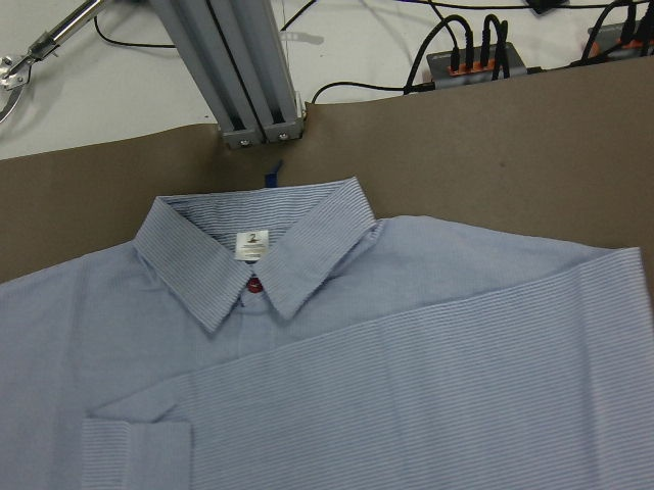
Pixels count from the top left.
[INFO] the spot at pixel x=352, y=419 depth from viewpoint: 0.322 m
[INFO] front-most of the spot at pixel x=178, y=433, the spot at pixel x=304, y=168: the spot at pixel x=178, y=433
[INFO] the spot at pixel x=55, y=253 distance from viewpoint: 0.392 m
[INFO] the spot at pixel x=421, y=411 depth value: 0.318 m
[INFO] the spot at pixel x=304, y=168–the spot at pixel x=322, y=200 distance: 0.040 m
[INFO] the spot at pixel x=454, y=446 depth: 0.308 m
